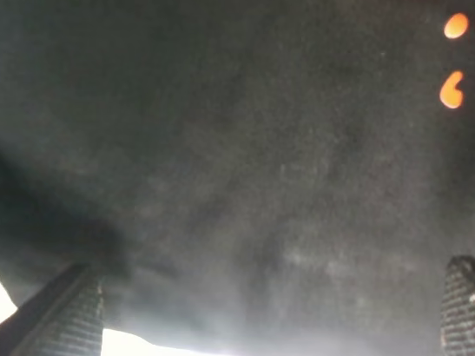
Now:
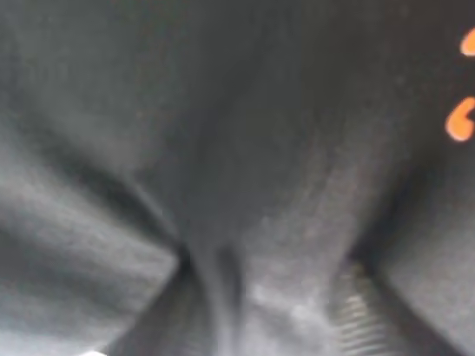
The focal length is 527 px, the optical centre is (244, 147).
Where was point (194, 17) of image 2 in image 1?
[217, 38]
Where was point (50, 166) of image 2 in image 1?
[119, 152]
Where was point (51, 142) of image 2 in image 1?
[120, 134]
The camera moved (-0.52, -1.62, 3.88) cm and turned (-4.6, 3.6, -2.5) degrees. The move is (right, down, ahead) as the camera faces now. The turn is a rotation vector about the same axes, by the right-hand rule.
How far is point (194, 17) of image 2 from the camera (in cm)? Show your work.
Same point in image 1: (217, 38)
Lens distortion: small
With the camera's turn undone = (217, 38) rotated by (4.6, -3.6, 2.5) degrees = (189, -9)
Parallax in y = -9 − 17 = -26 px
Pixels from centre = -9 − 147 = -156 px
Depth = (focal length × move down − pixels from centre × move ahead) ÷ parallax = (527 × (-1.62) − (-156) × 3.88) ÷ (-26) = (-853.74 − (-605.28)) ÷ (-26) = -248.46 ÷ (-26) = 9.6 cm
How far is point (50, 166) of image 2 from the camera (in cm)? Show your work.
Same point in image 1: (119, 152)
Lens distortion: small
With the camera's turn undone = (119, 152) rotated by (4.6, -3.6, 2.5) degrees = (84, 103)
Parallax in y = 103 − 166 = -63 px
Pixels from centre = 103 − 147 = -44 px
Depth = (focal length × move down − pixels from centre × move ahead) ÷ parallax = (527 × (-1.62) − (-44) × 3.88) ÷ (-63) = (-853.74 − (-170.72)) ÷ (-63) = -683.02 ÷ (-63) = 10.8 cm
